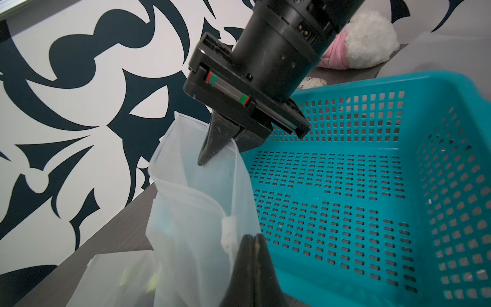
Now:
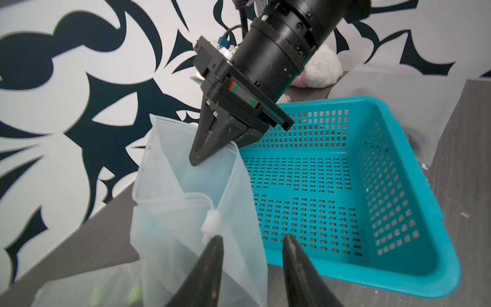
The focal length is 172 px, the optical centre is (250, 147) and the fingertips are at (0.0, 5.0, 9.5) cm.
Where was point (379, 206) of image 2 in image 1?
[451, 228]
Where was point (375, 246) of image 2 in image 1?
[440, 284]
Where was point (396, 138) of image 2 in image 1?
[486, 129]
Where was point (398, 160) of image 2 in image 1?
[488, 163]
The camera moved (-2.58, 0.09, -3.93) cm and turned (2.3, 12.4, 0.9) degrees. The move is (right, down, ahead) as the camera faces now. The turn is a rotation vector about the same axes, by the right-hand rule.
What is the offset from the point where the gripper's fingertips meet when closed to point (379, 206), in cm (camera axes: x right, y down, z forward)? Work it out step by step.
Same point in image 1: (451, 228)
Lens distortion: small
With the camera's turn undone = (451, 228) rotated by (-2.3, -12.4, -0.9) degrees = (383, 218)
Shift in y = 218 − 206 = 12 px
Pixels from centre = 218 − 147 = 71 px
Depth = (focal length × move down − pixels from centre × move ahead) ÷ shift = (172 × 0.09 − 71 × (-3.93)) ÷ 12 = (15.48 − (-279.03)) ÷ 12 = 294.51 ÷ 12 = 24.5 cm
Right of the camera ≈ 18.5 cm
Down from the camera ≈ 7.9 cm
Offset = (right, down, depth) − fingertips = (18.5, 7.9, 24.5) − (0.0, 5.0, 9.5) = (18.5, 2.9, 15.0) cm
Between the fingers? no
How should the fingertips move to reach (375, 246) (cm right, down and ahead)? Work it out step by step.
Same point in image 1: (440, 284)
Lens distortion: small
With the camera's turn undone = (440, 284) rotated by (-2.3, -12.4, -0.9) degrees = (378, 267)
Shift in y = 267 − 246 = 21 px
Pixels from centre = 267 − 147 = 120 px
Depth = (focal length × move down − pixels from centre × move ahead) ÷ shift = (172 × 0.09 − 120 × (-3.93)) ÷ 21 = (15.48 − (-471.6)) ÷ 21 = 487.08 ÷ 21 = 23.2 cm
Right of the camera ≈ 16.8 cm
Down from the camera ≈ 12.5 cm
Offset = (right, down, depth) − fingertips = (16.8, 12.5, 23.2) − (0.0, 5.0, 9.5) = (16.8, 7.5, 13.7) cm
Between the fingers? no
